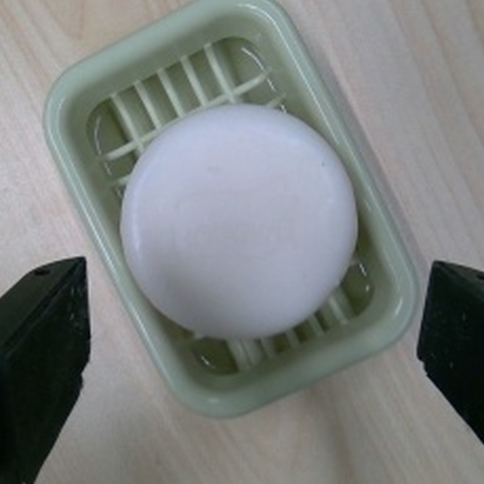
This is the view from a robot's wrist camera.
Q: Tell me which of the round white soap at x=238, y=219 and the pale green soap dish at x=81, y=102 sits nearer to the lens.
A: The round white soap is in front.
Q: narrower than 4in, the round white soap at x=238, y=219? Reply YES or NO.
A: YES
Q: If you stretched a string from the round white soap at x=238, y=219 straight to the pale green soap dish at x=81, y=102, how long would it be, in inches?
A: They're about 2.6in apart.
